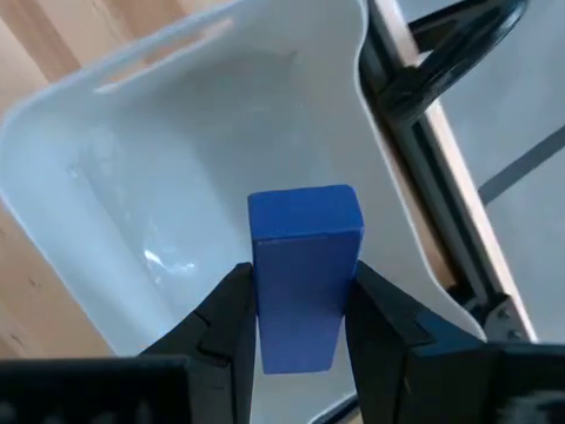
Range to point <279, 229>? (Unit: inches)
3.2 inches
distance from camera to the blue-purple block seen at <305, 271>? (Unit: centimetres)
8.9 centimetres
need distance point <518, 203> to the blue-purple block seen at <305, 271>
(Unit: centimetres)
156.4 centimetres
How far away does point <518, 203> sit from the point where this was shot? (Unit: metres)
1.410 metres
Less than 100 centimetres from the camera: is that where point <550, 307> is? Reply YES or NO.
NO
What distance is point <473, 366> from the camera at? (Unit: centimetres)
4.4 centimetres
